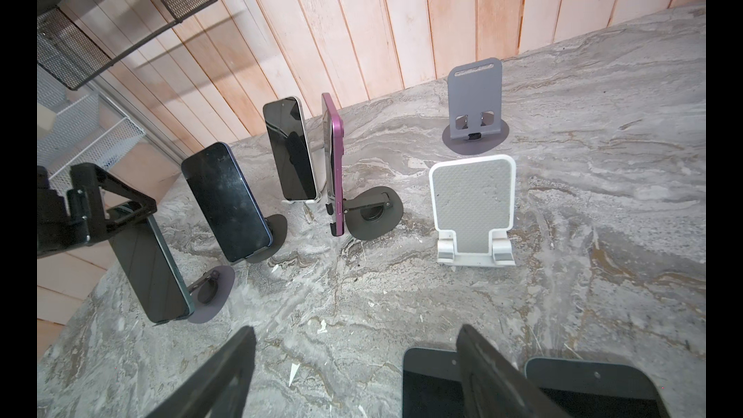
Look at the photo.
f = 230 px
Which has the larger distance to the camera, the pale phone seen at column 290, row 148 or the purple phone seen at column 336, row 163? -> The pale phone
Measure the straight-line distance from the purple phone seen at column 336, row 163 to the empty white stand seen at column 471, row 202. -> Around 127 mm
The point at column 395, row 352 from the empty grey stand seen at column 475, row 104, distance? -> Around 279 mm
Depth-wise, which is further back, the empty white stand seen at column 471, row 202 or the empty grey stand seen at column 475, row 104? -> The empty grey stand
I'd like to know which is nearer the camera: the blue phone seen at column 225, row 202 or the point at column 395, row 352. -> The point at column 395, row 352
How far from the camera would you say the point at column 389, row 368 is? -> Around 215 mm
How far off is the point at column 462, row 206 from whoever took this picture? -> Around 212 mm
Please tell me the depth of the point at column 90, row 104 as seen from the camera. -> Around 546 mm
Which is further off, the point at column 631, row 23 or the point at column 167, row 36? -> The point at column 167, row 36
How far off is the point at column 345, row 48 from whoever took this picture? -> Around 456 mm
